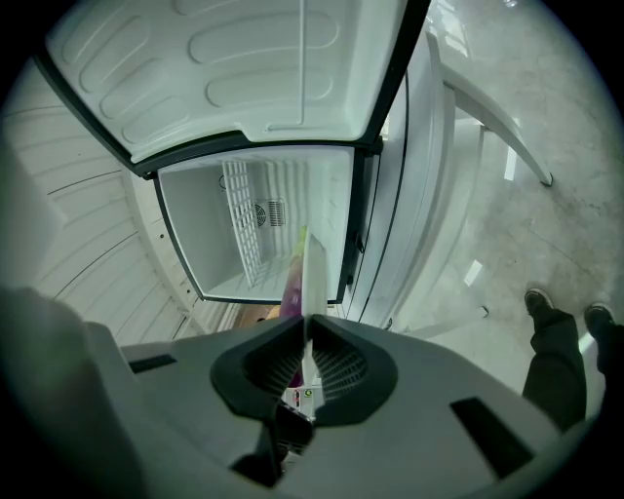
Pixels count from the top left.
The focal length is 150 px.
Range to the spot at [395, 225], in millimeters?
245 mm
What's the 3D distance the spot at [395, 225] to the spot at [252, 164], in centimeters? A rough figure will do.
49 cm
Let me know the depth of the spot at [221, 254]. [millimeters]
534 mm
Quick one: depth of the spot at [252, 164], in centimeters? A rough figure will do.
46 cm
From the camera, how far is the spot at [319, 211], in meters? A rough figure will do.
0.58 m
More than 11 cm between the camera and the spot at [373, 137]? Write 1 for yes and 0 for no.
1
